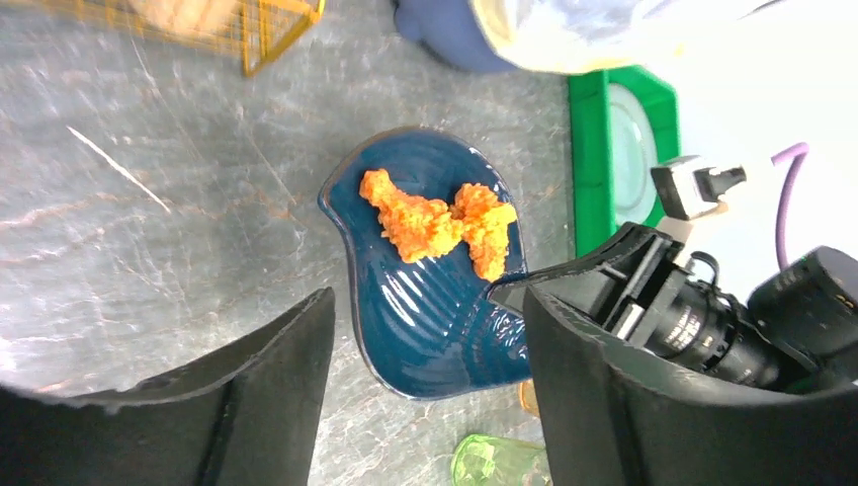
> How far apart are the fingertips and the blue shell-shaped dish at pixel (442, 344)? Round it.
I'd put it at 0.14 m.
